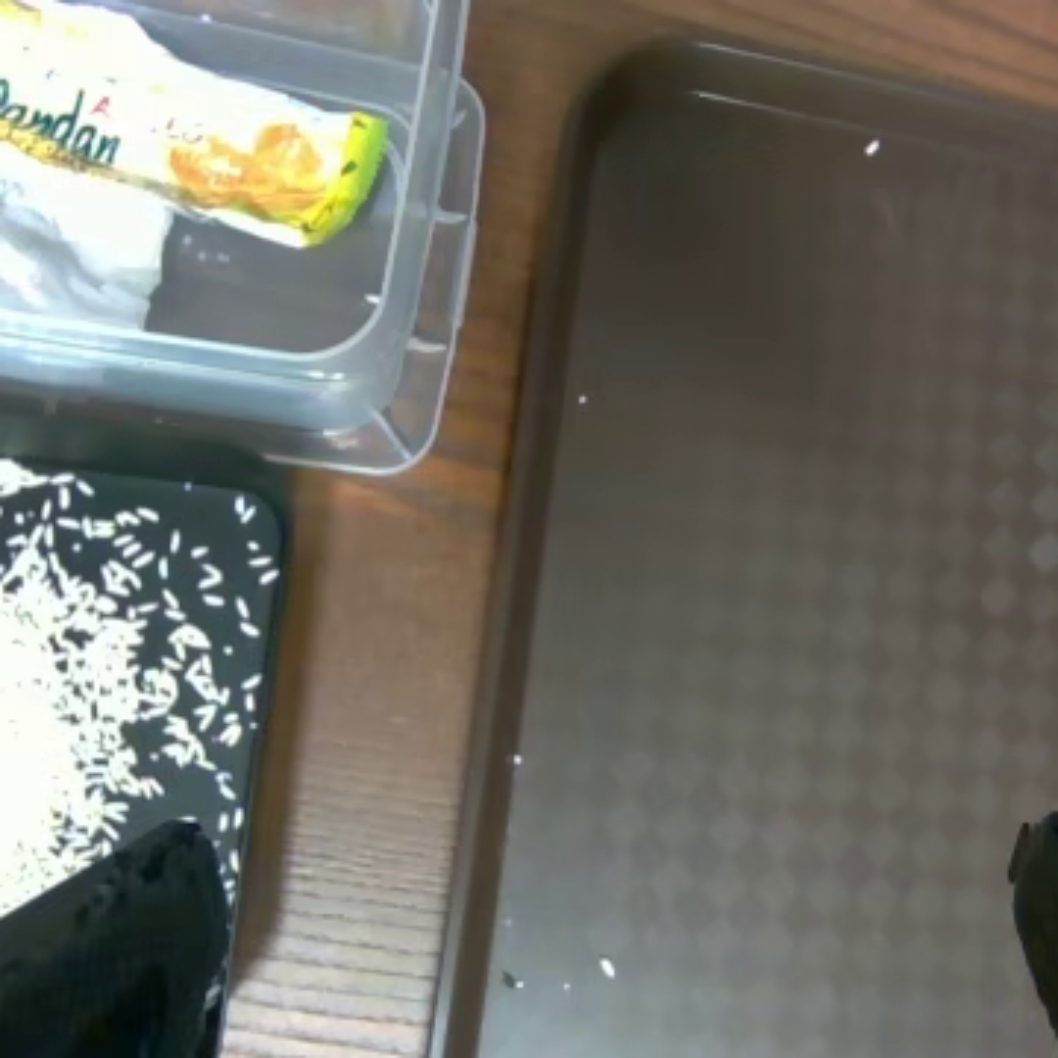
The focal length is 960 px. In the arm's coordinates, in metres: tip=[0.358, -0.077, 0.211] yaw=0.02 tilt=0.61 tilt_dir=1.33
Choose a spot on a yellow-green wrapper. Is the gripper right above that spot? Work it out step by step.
Yellow-green wrapper: at (39, 74)
Going straight down, the gripper lands at: (489, 725)
Error right in the picture: about -0.141 m
Error up in the picture: about 0.196 m
Picture right, in the arm's axes = (cos(yaw), sin(yaw)) = (cos(0.02), sin(0.02)) = (1.000, 0.020)
Picture up, in the arm's axes = (-sin(yaw), cos(yaw)) = (-0.020, 1.000)
Move = error right * picture right + error up * picture up = -0.141 * (1.000, 0.020) + 0.196 * (-0.020, 1.000) = (-0.145, 0.193) m
Goal = tip + move = (0.358, -0.077) + (-0.145, 0.193) = (0.213, 0.116) m
Distance to move = sqrt((-0.145)^2 + 0.193^2) = 0.241 m
Lined up (within 0.02 m)? 0.241 >= 0.02, so no
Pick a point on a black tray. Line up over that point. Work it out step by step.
Black tray: at (871, 633)
Going straight down, the gripper lands at: (489, 725)
Error right in the picture: about 0.131 m
Error up in the picture: about 0.030 m
Picture right, in the arm's axes = (cos(yaw), sin(yaw)) = (cos(0.02), sin(0.02)) = (1.000, 0.020)
Picture up, in the arm's axes = (-sin(yaw), cos(yaw)) = (-0.020, 1.000)
Move = error right * picture right + error up * picture up = 0.131 * (1.000, 0.020) + 0.030 * (-0.020, 1.000) = (0.130, 0.033) m
Goal = tip + move = (0.358, -0.077) + (0.130, 0.033) = (0.488, -0.044) m
Distance to move = sqrt(0.130^2 + 0.033^2) = 0.134 m
Lined up already (within 0.02 m)? 0.134 >= 0.02, so no
